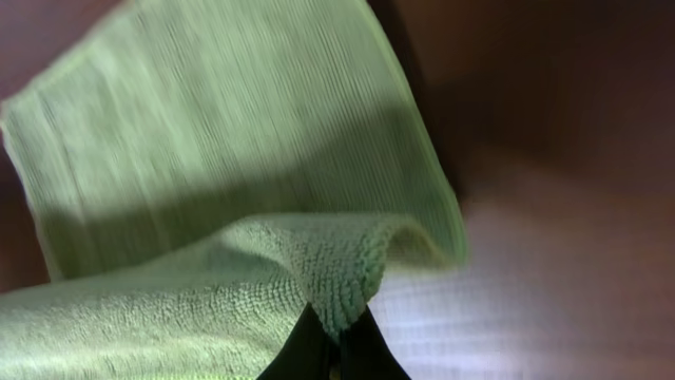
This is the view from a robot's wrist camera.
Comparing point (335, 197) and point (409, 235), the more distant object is point (335, 197).
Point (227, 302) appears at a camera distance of 138 mm.
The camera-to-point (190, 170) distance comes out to 191 mm.
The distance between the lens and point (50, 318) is 188 mm.
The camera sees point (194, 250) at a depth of 178 mm.
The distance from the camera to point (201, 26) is 176 mm.
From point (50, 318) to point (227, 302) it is 127 mm.
